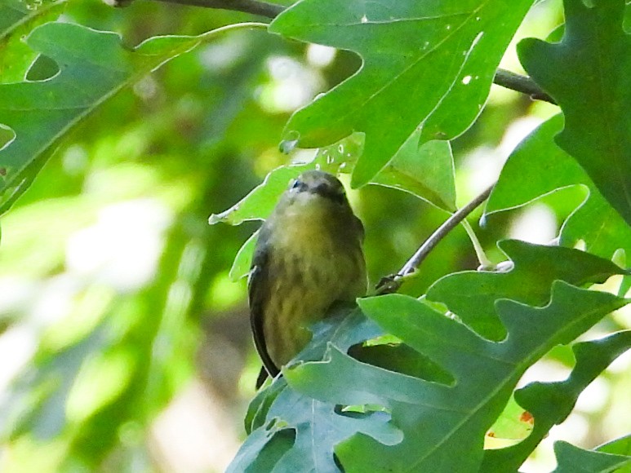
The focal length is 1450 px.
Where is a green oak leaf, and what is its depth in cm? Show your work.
Position in the image: (459, 357)
Edges: (337, 445), (621, 298)
Size in the image = √((621 − 337)² + (445 − 298)²) = 320 px
Real size ≈ 14.5 cm
Depth = focal length × real size / size in the image = 1450 × 14.5 / 320 = 65.7 cm
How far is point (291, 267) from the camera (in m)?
0.979
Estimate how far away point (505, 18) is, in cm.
70.9
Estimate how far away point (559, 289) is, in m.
0.647
